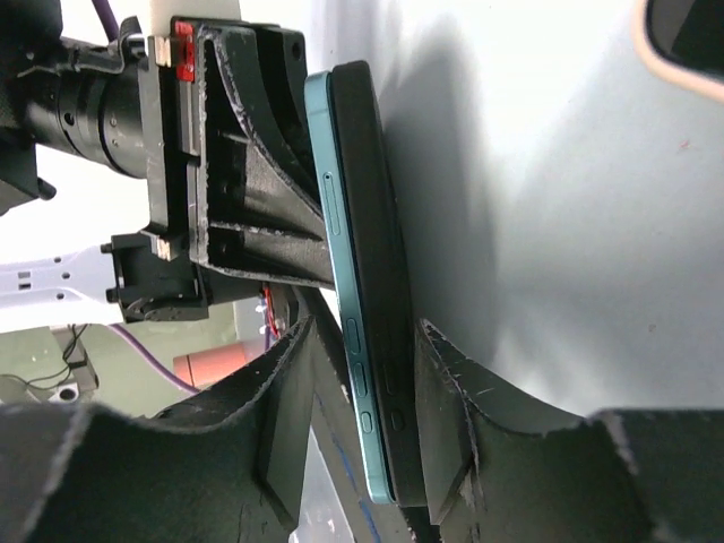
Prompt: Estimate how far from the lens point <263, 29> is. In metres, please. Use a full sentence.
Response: Point <263, 29> sits 0.189 metres from the camera.

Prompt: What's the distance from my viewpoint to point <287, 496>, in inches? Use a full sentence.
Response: Measured from the camera, point <287, 496> is 3.7 inches away.

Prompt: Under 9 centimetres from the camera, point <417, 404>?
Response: Nope.

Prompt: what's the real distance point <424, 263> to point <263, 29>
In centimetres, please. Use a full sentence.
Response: The Euclidean distance from point <424, 263> to point <263, 29> measures 12.2 centimetres.

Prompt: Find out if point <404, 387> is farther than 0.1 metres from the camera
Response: Yep.

